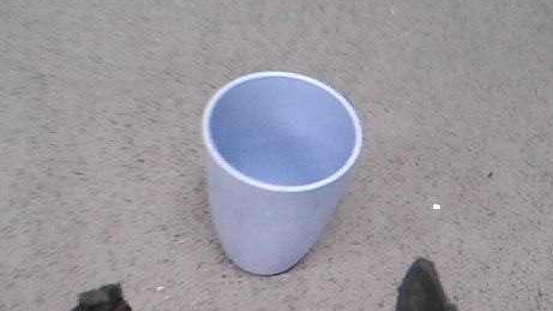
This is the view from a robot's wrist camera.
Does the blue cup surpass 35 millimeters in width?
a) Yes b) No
a

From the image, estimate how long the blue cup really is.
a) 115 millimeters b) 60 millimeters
a

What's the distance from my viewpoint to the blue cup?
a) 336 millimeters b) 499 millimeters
a

